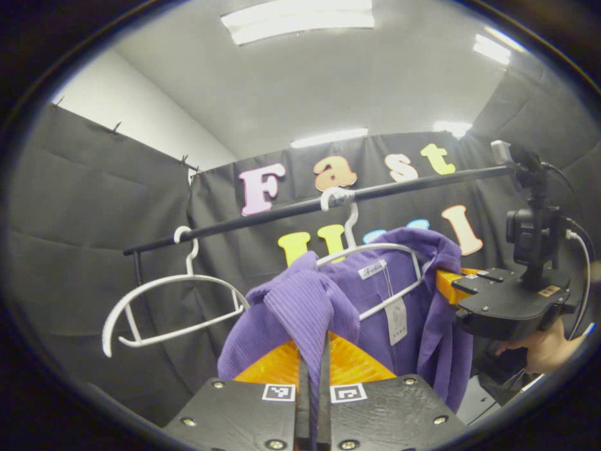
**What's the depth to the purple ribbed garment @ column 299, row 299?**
0.139 meters

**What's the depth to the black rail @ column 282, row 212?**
0.288 meters

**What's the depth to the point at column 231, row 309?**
0.863 meters

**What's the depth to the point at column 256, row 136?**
2.513 meters

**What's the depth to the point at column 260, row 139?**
2.591 meters

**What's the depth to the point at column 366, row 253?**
0.269 meters

